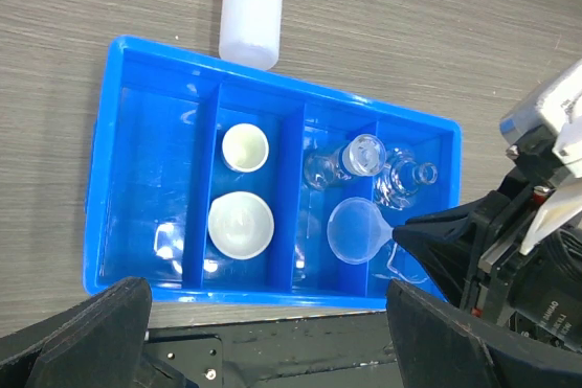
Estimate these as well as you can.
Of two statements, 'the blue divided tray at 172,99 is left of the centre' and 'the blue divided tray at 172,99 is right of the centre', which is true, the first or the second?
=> the first
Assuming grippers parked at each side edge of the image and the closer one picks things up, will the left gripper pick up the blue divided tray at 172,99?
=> yes
